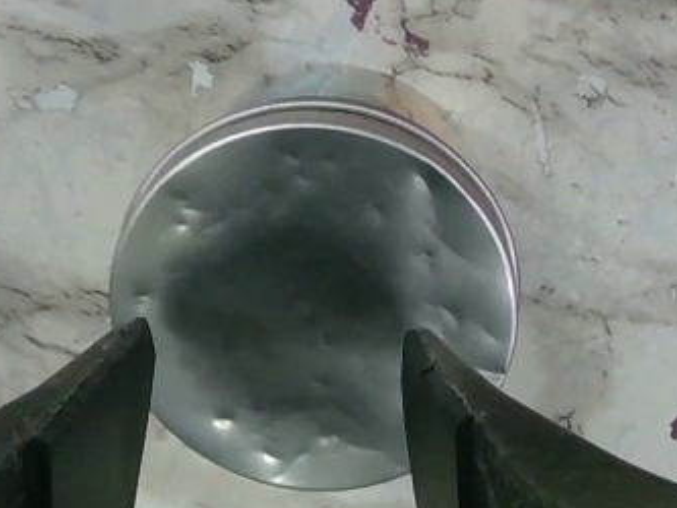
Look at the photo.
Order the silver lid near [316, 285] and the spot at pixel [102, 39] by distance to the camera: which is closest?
silver lid near [316, 285]
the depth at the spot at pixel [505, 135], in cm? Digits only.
21.1
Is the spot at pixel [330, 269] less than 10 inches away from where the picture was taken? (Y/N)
Y.
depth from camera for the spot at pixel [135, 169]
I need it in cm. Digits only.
22.4
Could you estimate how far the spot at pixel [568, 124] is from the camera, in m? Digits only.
0.209
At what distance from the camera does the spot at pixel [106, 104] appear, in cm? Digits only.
21.8
